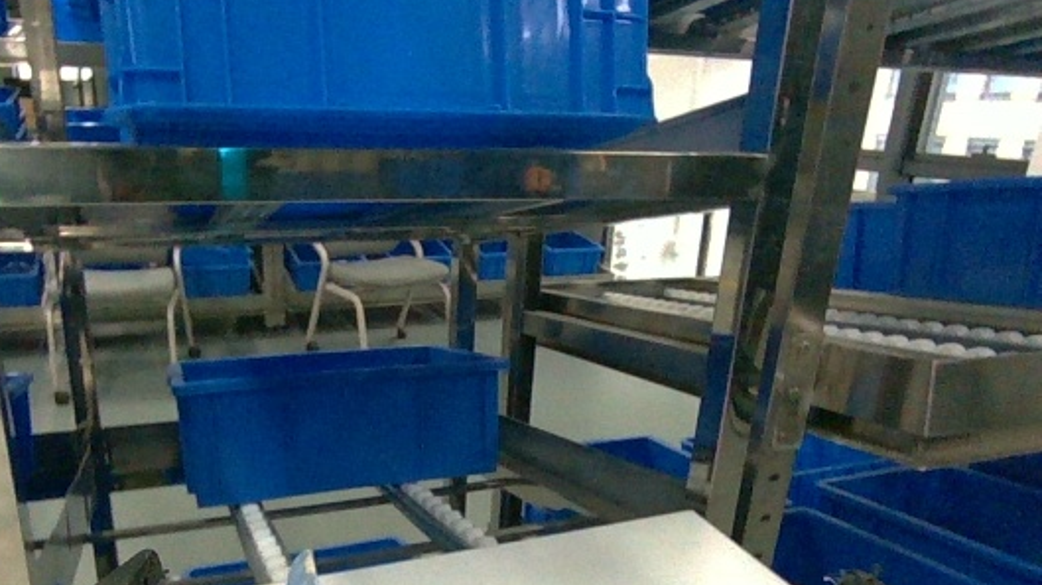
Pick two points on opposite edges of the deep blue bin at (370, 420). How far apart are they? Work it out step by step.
Physical size: about 45.0 cm
Opposite edges: (181, 434), (498, 412)
Size in the image = sqrt((498 - 181)^2 + (434 - 412)^2) = 318 px
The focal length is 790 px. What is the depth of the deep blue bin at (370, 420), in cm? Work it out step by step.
Distance from the camera = focal length * physical size / size in the image = 790 * 45.0 / 318 = 111.8 cm
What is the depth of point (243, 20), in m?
0.518
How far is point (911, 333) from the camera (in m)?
1.110
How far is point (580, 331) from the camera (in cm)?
122.4
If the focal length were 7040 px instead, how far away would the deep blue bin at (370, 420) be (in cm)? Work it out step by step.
Distance from the camera = focal length * physical size / size in the image = 7040 * 45.0 / 318 = 996.2 cm
